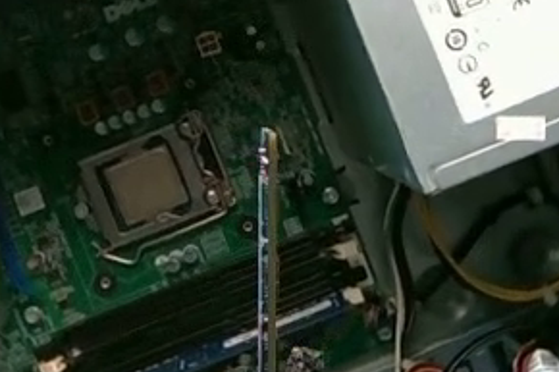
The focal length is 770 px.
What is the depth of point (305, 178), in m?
0.364
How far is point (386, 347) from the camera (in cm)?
37.9
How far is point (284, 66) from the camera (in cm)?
37.5
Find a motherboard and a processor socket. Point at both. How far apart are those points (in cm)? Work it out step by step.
Motherboard: pixel (26, 155), depth ≈ 37.4 cm
Processor socket: pixel (155, 187), depth ≈ 36.8 cm
Offset in the image plane ≈ 6.5 cm
Depth offset = 37.4 − 36.8 = 0.6 cm
Distance = √(offset in the image plane² + depth offset²) = √(6.5² + 0.6²) = 6.5 cm
